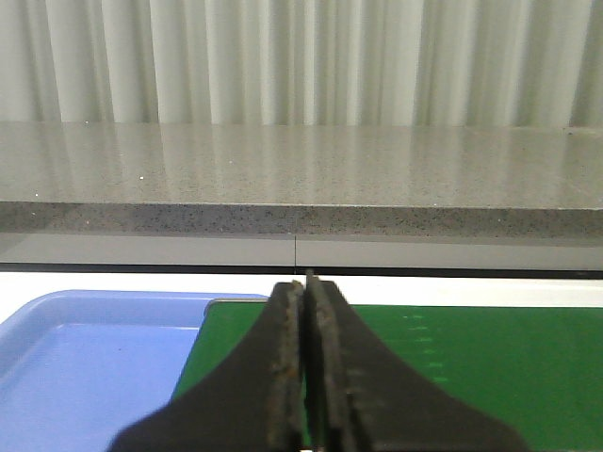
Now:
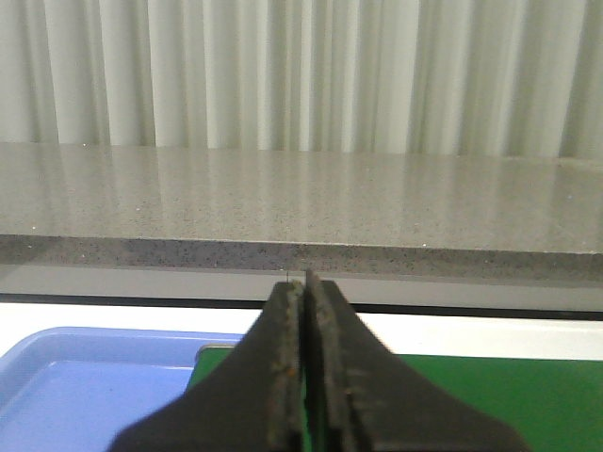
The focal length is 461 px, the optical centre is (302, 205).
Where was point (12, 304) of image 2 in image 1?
[17, 273]
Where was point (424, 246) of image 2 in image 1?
[434, 205]
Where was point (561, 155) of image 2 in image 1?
[571, 125]
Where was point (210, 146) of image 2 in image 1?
[214, 122]
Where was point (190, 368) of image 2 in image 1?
[197, 328]
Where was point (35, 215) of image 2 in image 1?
[38, 184]
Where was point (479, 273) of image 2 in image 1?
[491, 233]
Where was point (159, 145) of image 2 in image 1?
[163, 122]
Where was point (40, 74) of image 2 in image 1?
[41, 52]
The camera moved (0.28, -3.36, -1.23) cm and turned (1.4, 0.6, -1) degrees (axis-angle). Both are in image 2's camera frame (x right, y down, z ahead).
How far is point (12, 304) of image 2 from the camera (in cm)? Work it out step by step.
Same point in image 1: (17, 273)
Lens distortion: small
With the camera's turn undone = (17, 273) rotated by (-1.4, -0.6, 1) degrees = (8, 280)
Disparity in y = 280 - 304 = -24 px
Pixels from centre = 280 - 205 = 75 px
Depth = (focal length * move down - pixels from centre * move ahead) / disparity = (461 * (-3.36) - 75 * (-1.23)) / (-24) = (-1548.96 - (-92.25)) / (-24) = -1456.71 / (-24) = 60.7 cm
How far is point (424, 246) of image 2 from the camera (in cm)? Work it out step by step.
Same point in image 1: (434, 205)
Lens distortion: small
With the camera's turn undone = (434, 205) rotated by (-1.4, -0.6, 1) degrees = (429, 219)
Disparity in y = 219 - 246 = -27 px
Pixels from centre = 219 - 205 = 14 px
Depth = (focal length * move down - pixels from centre * move ahead) / disparity = (461 * (-3.36) - 14 * (-1.23)) / (-27) = (-1548.96 - (-17.22)) / (-27) = -1531.74 / (-27) = 56.7 cm
